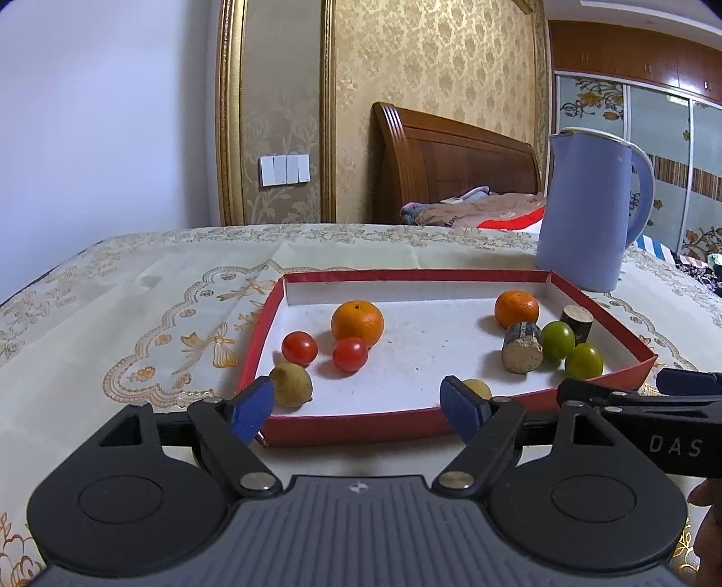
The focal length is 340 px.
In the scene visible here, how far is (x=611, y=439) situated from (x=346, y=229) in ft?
1.98

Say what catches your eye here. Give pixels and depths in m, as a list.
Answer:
- red tray (343,425): 0.169 m

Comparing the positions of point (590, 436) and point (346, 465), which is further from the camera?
point (346, 465)

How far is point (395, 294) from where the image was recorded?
35.1cm

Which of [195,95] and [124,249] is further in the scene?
[195,95]

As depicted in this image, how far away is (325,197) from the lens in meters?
1.10

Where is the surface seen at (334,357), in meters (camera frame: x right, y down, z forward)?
(-0.017, 0.041, 0.244)

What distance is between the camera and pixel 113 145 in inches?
25.56

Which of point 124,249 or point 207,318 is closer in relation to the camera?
point 207,318

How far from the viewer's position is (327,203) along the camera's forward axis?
1.12 metres

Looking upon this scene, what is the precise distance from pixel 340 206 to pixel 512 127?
1.70 m

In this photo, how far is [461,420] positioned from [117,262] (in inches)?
23.49

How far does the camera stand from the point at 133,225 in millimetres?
773

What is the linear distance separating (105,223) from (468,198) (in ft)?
4.83

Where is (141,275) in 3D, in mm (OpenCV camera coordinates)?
(-317, -37, 423)

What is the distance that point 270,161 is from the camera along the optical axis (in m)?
0.92

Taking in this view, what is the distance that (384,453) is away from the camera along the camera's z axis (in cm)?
18.3

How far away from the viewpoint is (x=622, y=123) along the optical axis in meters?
2.21
